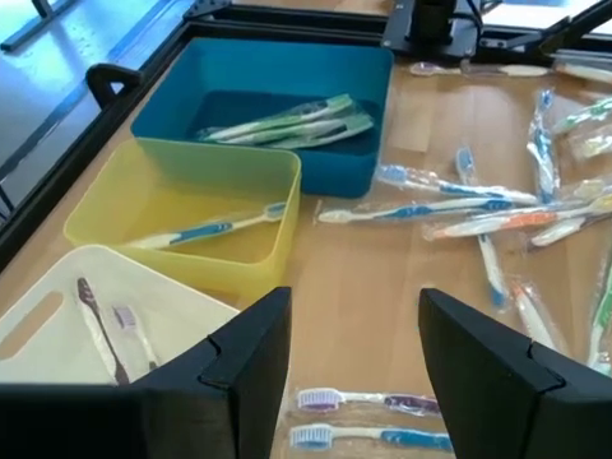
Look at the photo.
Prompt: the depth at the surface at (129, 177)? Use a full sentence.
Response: Looking through the camera, the surface at (129, 177) is about 17 inches away.

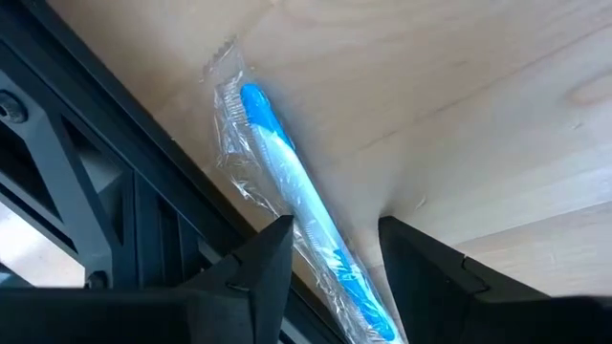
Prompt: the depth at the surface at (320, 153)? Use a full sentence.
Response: Looking through the camera, the surface at (320, 153) is about 4 inches away.

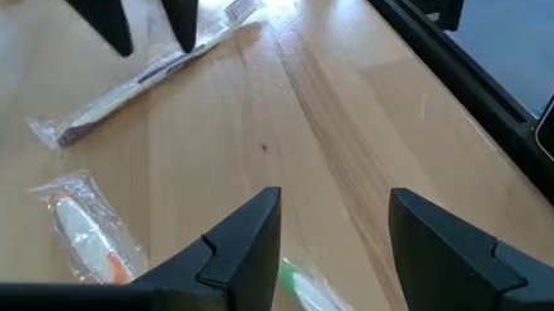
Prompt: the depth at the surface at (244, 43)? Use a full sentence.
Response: Looking through the camera, the surface at (244, 43) is about 12 inches away.

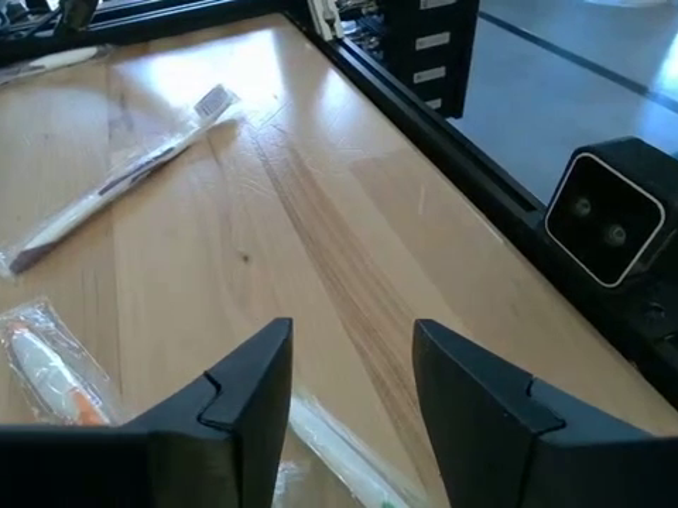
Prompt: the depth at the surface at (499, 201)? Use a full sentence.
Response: Looking through the camera, the surface at (499, 201) is about 10 inches away.

